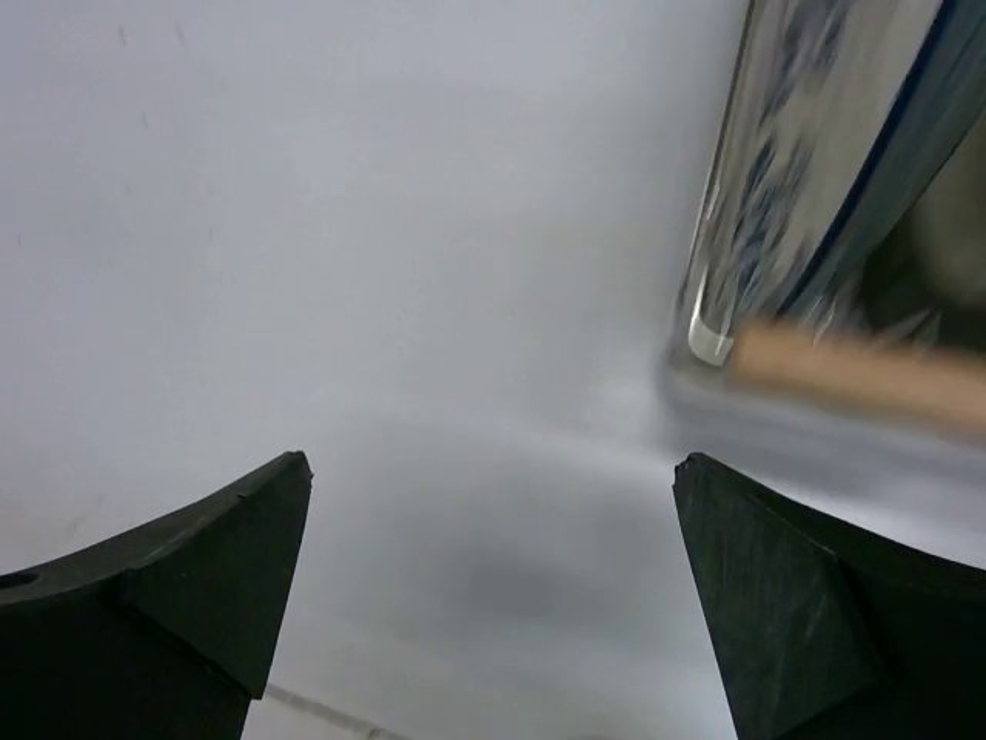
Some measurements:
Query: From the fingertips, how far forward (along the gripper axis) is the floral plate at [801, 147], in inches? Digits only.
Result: 7.4
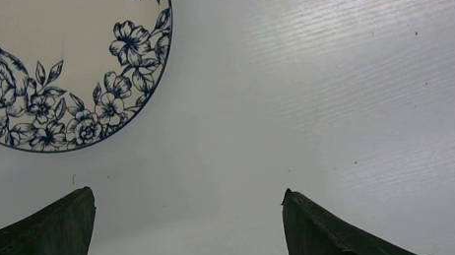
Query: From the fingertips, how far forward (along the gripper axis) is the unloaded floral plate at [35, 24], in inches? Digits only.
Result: 8.2
